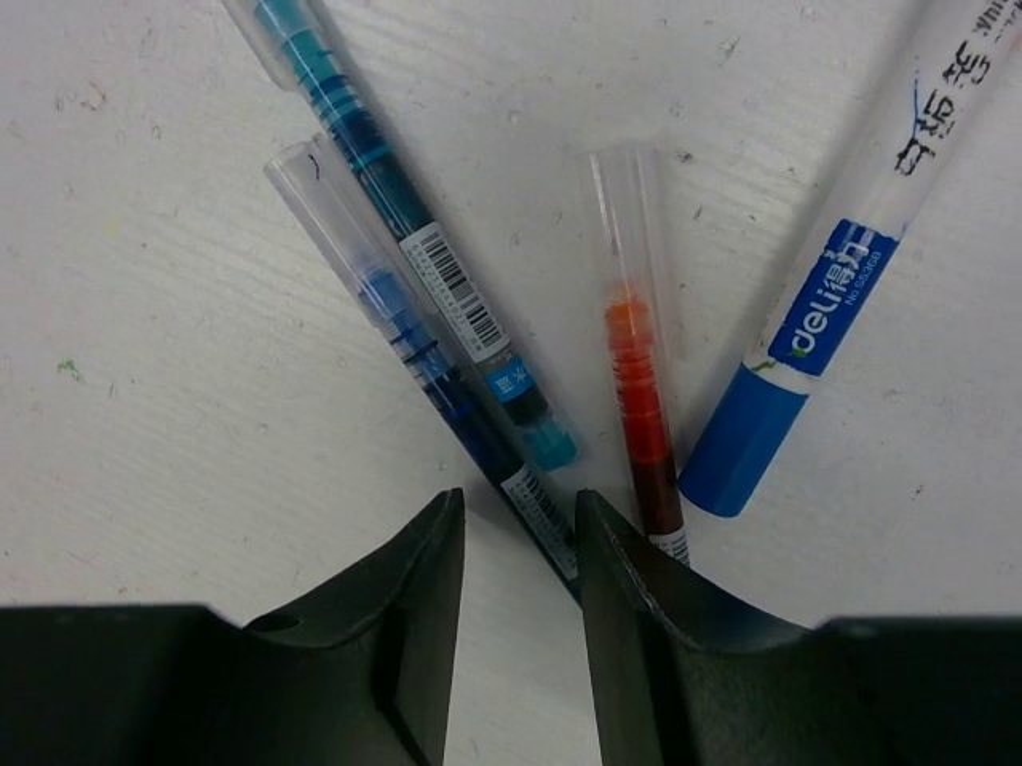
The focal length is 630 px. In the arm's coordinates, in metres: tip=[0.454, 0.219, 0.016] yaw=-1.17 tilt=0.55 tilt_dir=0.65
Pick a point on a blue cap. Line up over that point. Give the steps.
Blue cap: pixel (746, 430)
Spot straight below the gripper: (517, 468)
Offset right in the image ≈ 0.049 m
Offset up in the image ≈ 0.016 m
Image right, in the arm's axes = (cos(yaw), sin(yaw)) = (cos(-1.17), sin(-1.17)) = (0.390, -0.921)
Image up, in the arm's axes = (-sin(yaw), cos(yaw)) = (0.921, 0.390)
Move = offset right * image right + offset up * image up = 0.049 * (0.390, -0.921) + 0.016 * (0.921, 0.390) = (0.034, -0.039) m
New position = tip + move = (0.454, 0.219) + (0.034, -0.039) = (0.488, 0.180) m
Distance to move = sqrt(0.034^2 + (-0.039)^2) = 0.052 m
Lined up before moving (within 0.02 m)? 0.052 >= 0.02, so no
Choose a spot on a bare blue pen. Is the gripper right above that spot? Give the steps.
Bare blue pen: pixel (307, 174)
Spot straight below the gripper: (517, 468)
Offset right in the image ≈ -0.045 m
Offset up in the image ≈ 0.066 m
Image right, in the arm's axes = (cos(yaw), sin(yaw)) = (cos(-1.17), sin(-1.17)) = (0.390, -0.921)
Image up, in the arm's axes = (-sin(yaw), cos(yaw)) = (0.921, 0.390)
Move = offset right * image right + offset up * image up = -0.045 * (0.390, -0.921) + 0.066 * (0.921, 0.390) = (0.043, 0.067) m
New position = tip + move = (0.454, 0.219) + (0.043, 0.067) = (0.497, 0.286) m
Distance to move = sqrt(0.043^2 + 0.067^2) = 0.080 m
Lined up (within 0.02 m)? 0.080 >= 0.02, so no
